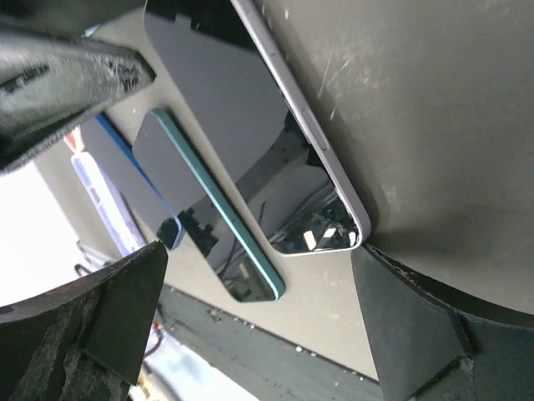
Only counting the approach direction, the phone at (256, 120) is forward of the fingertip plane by 4.1 cm.
